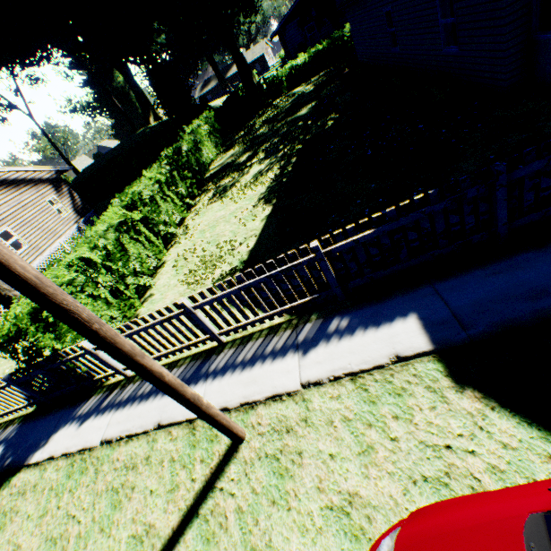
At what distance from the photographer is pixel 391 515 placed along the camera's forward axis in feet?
8.82

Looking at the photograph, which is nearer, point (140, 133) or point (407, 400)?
point (407, 400)

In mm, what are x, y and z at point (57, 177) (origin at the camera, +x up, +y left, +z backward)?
(7900, 17615, -22952)

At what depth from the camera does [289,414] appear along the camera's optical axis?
3.87m

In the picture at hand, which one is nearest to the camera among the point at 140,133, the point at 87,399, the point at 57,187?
the point at 87,399

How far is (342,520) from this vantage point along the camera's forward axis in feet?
9.28

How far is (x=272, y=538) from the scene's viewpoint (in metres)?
2.99

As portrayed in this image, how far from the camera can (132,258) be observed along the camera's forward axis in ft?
28.6

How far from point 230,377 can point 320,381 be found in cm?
163

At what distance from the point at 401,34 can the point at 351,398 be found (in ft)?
47.3

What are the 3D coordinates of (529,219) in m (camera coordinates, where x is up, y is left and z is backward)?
(0.80, -3.61, -4.10)

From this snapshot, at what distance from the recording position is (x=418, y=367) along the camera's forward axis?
3.52 metres

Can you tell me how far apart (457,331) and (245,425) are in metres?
3.07

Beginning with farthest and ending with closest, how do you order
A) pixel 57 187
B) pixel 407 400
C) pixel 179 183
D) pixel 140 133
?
pixel 140 133 → pixel 57 187 → pixel 179 183 → pixel 407 400

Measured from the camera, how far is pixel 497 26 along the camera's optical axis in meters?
6.75

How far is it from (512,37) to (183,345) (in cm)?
1014

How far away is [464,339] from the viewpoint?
11.5ft

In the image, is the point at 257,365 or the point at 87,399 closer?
the point at 257,365

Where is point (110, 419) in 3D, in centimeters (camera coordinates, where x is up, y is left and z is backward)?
(-279, 319, -552)

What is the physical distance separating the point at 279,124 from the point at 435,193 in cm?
1682

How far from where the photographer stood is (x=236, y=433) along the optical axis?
3799 mm

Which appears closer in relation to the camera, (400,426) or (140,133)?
(400,426)

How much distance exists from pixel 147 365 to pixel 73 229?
2500 centimetres
